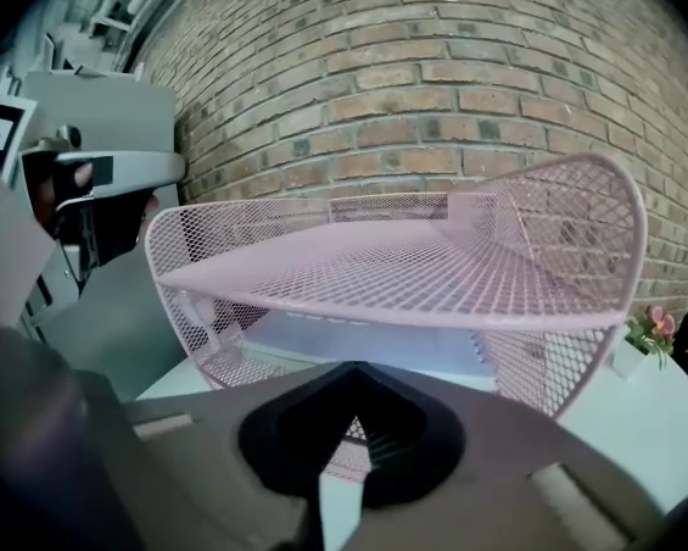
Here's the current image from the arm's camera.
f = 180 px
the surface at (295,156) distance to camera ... 34.9 cm
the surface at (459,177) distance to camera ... 26.3 cm
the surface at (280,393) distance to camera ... 6.7 cm
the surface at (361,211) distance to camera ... 34.7 cm
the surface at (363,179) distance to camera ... 32.3 cm
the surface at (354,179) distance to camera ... 32.9 cm
